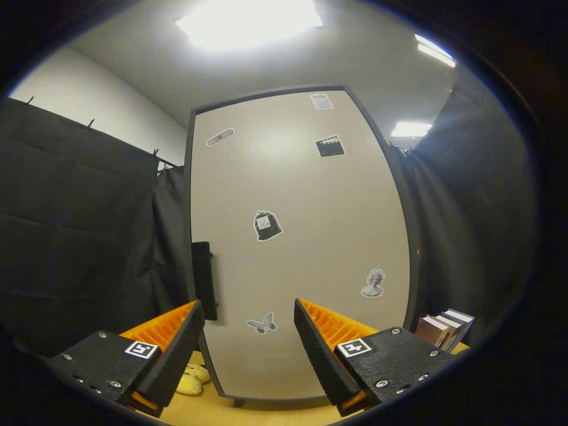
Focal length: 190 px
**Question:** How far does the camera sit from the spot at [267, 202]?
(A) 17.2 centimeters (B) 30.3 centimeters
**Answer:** B

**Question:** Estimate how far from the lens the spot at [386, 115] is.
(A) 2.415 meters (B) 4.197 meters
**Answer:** A

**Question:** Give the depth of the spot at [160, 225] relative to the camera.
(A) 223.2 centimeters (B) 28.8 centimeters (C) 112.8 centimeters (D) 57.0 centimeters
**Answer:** C

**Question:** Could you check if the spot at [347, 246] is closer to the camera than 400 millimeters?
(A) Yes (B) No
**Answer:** A

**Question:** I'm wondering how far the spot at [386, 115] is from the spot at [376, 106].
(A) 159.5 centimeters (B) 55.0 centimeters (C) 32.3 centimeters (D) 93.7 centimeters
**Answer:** C

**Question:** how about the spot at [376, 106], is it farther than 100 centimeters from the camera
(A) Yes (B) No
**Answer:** A

